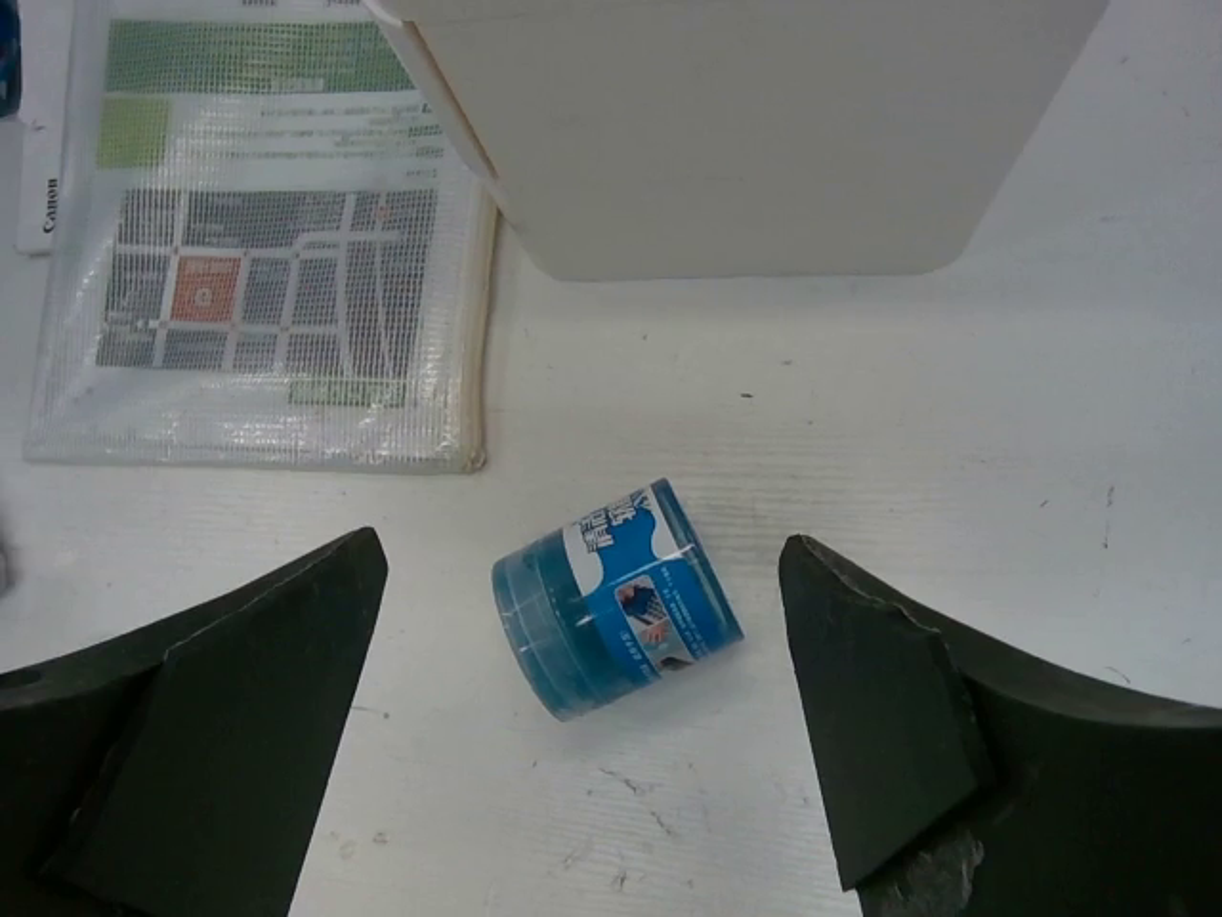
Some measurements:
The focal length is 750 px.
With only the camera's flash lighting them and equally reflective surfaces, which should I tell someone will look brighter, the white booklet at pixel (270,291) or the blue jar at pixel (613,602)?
The blue jar
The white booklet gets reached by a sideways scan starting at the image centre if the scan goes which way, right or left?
Left
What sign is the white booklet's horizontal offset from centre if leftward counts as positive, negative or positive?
Positive
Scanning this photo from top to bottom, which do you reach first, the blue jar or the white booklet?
The white booklet
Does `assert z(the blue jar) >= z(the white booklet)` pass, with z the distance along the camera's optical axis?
No
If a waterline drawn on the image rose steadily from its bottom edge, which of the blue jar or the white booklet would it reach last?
The white booklet
